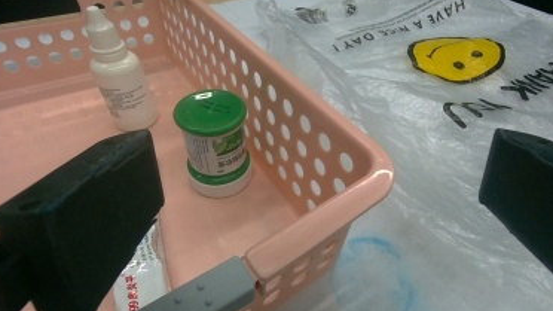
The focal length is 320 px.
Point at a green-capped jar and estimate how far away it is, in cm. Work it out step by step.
Pixel: (208, 112)
Endpoints: (208, 90), (217, 196)
Size in the image = sqrt((217 - 208)**2 + (196 - 90)**2) = 106 px
Actual size ~ 6.4 cm
Distance from the camera = focal length * actual size / size in the image = 320 * 6.4 / 106 = 19.3 cm
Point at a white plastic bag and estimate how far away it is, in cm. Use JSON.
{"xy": [439, 277], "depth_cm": 17.8}
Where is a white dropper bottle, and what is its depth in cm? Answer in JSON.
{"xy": [115, 63], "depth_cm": 20.7}
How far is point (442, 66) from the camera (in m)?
0.333
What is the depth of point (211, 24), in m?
0.203
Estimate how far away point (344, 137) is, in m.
0.134
